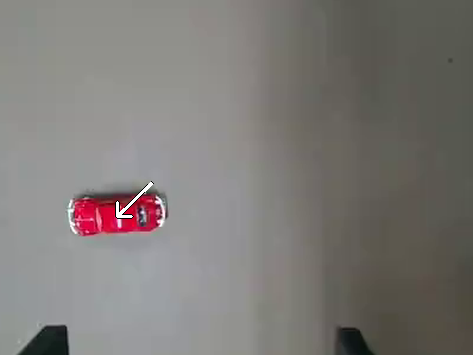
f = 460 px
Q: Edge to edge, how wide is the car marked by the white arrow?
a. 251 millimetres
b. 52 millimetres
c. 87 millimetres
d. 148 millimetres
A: b.
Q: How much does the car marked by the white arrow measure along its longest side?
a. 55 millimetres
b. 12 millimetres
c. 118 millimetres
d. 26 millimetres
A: c.
